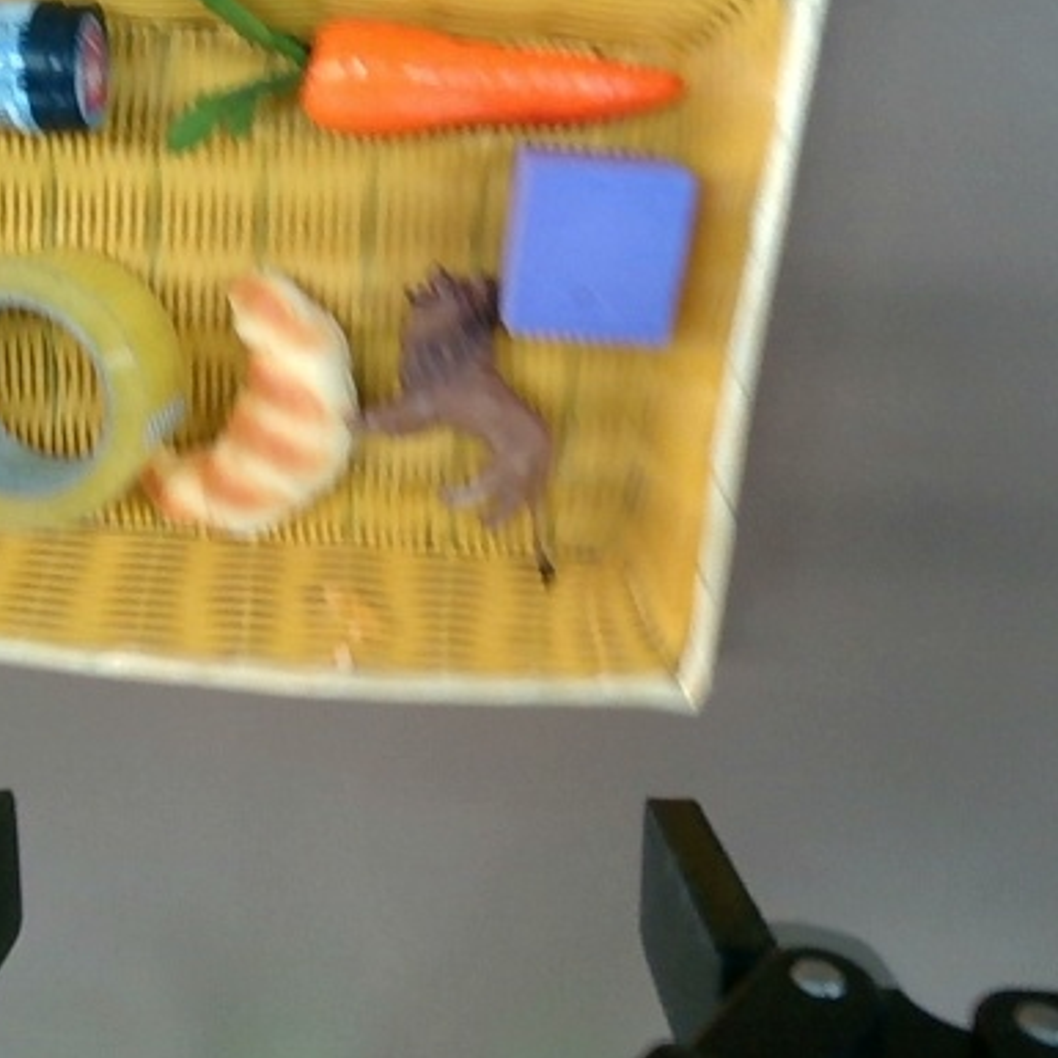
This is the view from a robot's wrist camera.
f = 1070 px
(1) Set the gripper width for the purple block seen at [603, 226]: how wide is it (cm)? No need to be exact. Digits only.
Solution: 6
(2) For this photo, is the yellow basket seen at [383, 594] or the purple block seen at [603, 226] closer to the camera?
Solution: purple block
